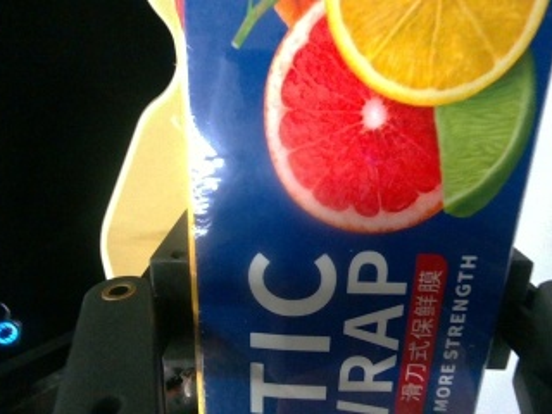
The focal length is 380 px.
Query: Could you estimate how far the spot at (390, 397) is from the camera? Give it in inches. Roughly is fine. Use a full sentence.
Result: From where the picture was taken, the spot at (390, 397) is about 3 in away.
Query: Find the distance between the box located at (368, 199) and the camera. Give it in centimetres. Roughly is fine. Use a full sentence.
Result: From where the picture was taken, the box located at (368, 199) is about 6 cm away.
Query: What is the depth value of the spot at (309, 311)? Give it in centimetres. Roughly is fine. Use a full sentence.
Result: The distance from the camera to the spot at (309, 311) is 7 cm.
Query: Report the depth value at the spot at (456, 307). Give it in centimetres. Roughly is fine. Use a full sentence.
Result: The distance from the camera to the spot at (456, 307) is 7 cm.
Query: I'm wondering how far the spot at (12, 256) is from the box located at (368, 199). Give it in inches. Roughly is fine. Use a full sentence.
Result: The distance of the box located at (368, 199) from the spot at (12, 256) is about 50 in.
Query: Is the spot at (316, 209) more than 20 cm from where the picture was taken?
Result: no
